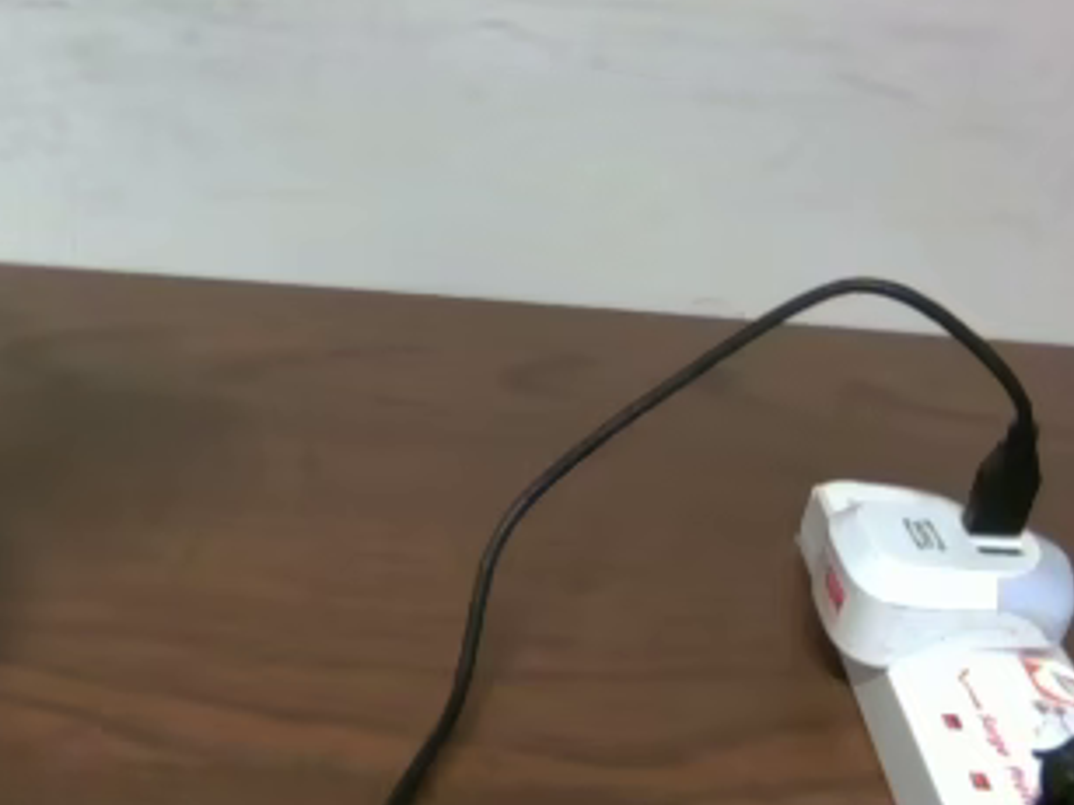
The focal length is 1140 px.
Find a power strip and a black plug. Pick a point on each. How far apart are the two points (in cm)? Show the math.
Power strip: pixel (946, 603), depth ≈ 32.0 cm
Black plug: pixel (1009, 477), depth ≈ 32.6 cm
Offset across the image ≈ 4.1 cm
Depth offset = 32.6 - 32.0 = 0.6 cm
Straight-line distance = sqrt(offset across the image^2 + depth offset^2) = sqrt(4.1^2 + 0.6^2) = 4.1 cm
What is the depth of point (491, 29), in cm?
54.2
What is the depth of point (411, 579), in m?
0.401
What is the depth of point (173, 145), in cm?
58.5
